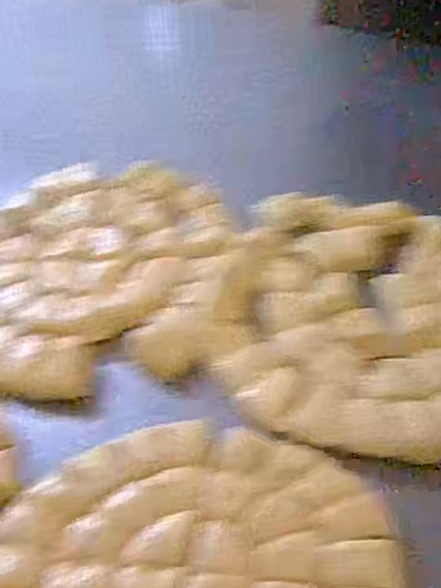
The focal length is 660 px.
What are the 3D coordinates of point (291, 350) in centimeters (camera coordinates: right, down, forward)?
(6.2, 5.0, 57.1)

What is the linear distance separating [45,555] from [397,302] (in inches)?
14.70

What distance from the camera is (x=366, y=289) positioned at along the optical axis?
62.6 cm

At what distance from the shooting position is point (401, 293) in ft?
2.03

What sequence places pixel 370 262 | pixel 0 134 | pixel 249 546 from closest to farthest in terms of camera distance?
pixel 249 546
pixel 370 262
pixel 0 134

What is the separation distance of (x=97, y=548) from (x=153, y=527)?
4.2cm

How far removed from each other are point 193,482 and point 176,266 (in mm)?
236

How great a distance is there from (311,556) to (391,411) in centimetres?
14.1

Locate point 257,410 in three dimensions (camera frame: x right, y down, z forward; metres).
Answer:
(0.030, 0.094, 0.524)

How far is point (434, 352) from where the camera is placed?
0.56m

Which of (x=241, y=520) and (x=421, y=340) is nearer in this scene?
(x=241, y=520)

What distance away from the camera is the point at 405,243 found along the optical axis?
664 mm

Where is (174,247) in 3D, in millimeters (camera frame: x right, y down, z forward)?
(-45, -45, 667)

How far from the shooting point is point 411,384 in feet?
1.75

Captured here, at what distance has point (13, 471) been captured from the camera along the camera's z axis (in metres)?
0.53

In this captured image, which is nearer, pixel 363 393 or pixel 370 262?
pixel 363 393

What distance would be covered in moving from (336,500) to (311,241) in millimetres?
288

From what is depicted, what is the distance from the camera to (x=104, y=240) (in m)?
0.68

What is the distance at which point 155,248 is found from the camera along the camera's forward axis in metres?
0.67

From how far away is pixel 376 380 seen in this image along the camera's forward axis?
0.54 m

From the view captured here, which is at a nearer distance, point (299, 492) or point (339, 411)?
point (299, 492)

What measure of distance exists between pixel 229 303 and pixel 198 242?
8.6 cm

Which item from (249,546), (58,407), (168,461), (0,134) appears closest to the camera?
(249,546)
